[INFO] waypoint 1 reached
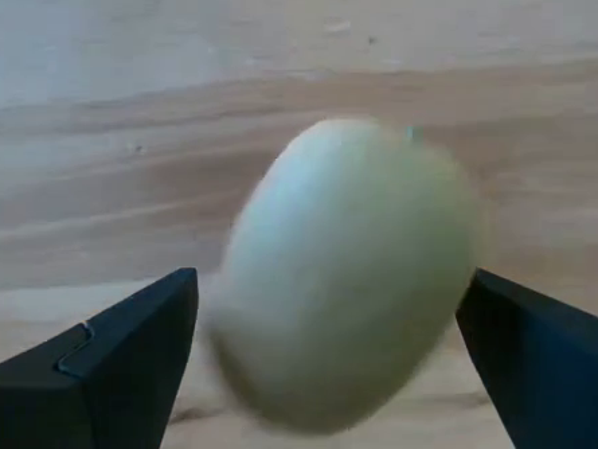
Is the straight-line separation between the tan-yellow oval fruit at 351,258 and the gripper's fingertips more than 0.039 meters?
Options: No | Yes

No

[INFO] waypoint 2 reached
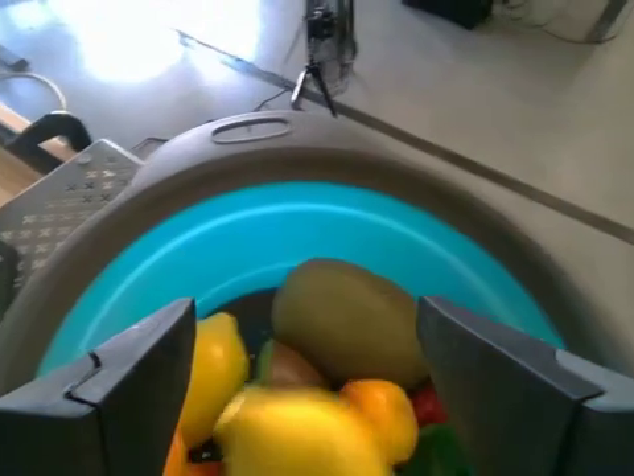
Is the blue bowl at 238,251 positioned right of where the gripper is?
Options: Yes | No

No

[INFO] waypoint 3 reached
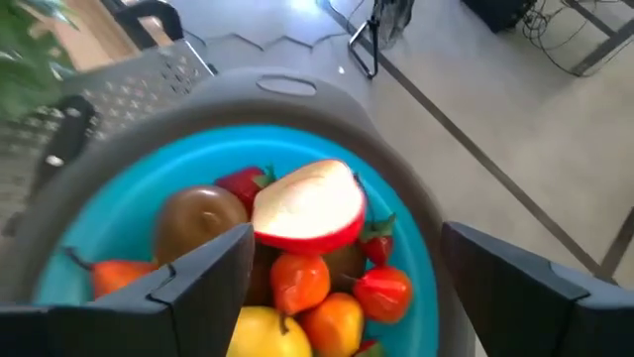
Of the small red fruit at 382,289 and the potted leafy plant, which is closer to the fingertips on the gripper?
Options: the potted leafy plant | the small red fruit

the small red fruit

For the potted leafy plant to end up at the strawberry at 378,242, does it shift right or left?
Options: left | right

right

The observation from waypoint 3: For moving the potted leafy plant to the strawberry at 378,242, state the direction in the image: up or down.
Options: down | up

down

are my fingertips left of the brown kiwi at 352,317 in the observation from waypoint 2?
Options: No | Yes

Yes

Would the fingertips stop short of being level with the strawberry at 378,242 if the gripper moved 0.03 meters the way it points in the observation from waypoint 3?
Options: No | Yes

Yes

